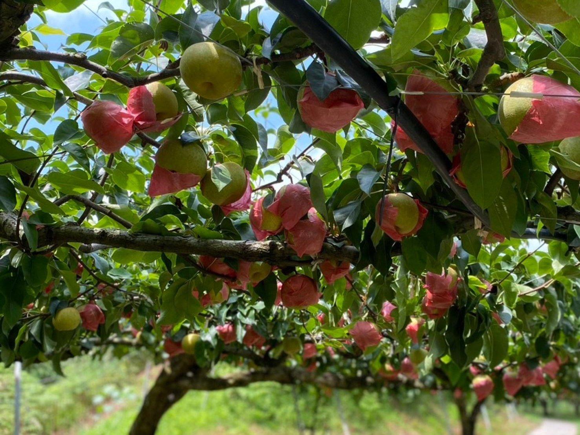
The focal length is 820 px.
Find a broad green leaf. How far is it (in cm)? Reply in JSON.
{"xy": [74, 182], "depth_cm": 129.5}
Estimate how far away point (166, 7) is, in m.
1.261
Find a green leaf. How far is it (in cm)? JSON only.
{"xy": [481, 170], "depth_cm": 106.8}
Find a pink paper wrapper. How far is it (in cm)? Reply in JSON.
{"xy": [430, 112], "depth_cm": 106.4}
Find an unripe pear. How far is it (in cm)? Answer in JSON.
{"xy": [210, 70], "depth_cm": 105.0}
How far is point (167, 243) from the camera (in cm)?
141.6
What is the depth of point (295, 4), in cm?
92.6
